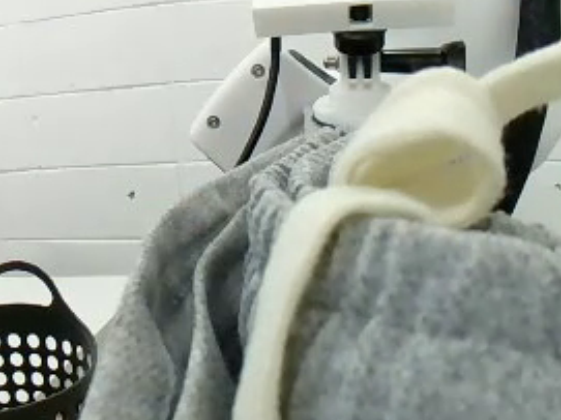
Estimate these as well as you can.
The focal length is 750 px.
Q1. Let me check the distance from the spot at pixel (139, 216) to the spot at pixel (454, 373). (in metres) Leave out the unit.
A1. 1.79

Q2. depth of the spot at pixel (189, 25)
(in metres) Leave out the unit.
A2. 1.72

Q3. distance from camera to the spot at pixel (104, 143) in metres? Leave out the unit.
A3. 1.81

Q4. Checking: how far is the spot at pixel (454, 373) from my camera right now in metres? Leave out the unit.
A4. 0.08

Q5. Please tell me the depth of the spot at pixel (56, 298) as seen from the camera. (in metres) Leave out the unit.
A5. 0.69

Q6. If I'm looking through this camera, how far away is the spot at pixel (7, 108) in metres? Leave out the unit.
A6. 1.83

